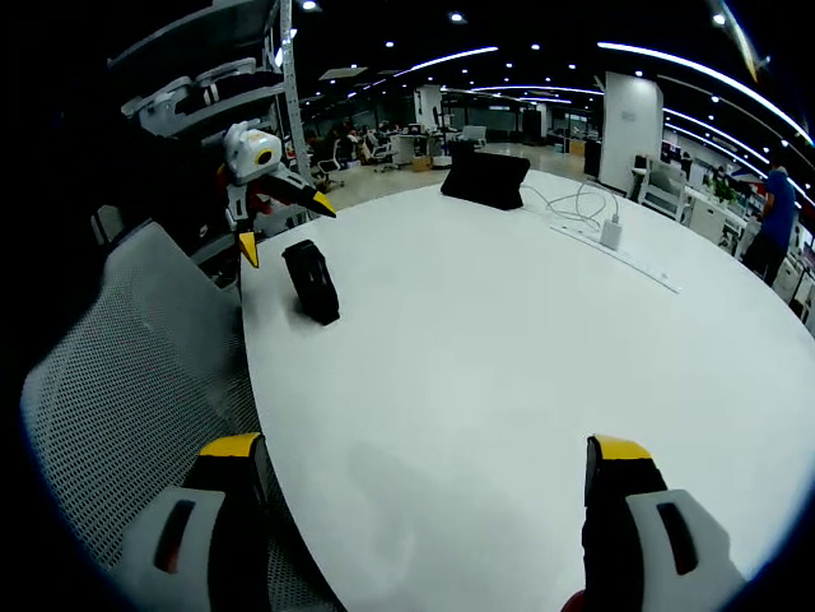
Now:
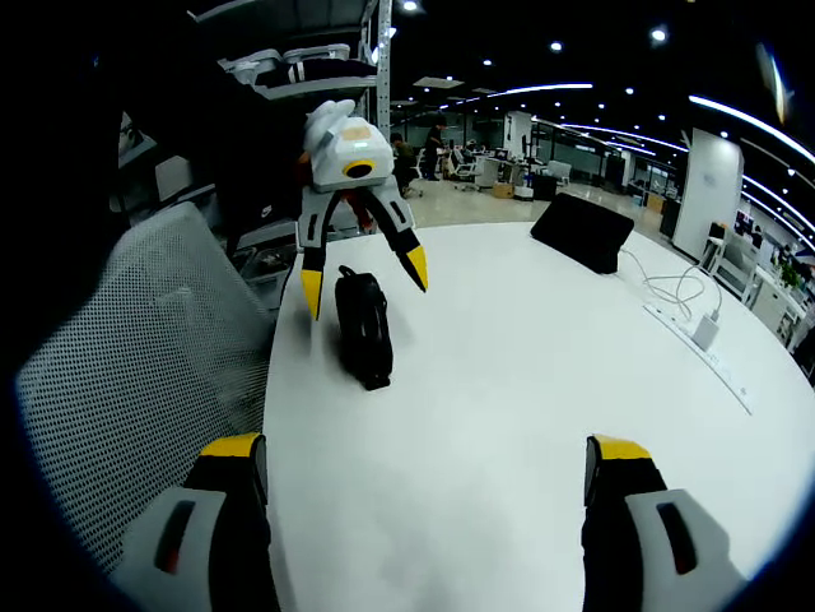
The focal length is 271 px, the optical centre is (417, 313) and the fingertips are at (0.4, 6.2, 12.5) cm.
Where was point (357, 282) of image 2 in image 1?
[299, 248]
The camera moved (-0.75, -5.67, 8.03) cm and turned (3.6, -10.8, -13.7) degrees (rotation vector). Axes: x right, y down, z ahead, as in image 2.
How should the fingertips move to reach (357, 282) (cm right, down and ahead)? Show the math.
In image 1: (299, 248)
Lens distortion: too large to triangulate
Estimated depth ≈ 25.0 cm
Right of the camera ≈ -5.7 cm
Down from the camera ≈ -3.0 cm
From the fingertips = (right, down, depth) − fingertips = (-5.7, -3.0, 25.0) − (0.4, 6.2, 12.5) = (-6.1, -9.2, 12.5) cm
Between the fingers? no
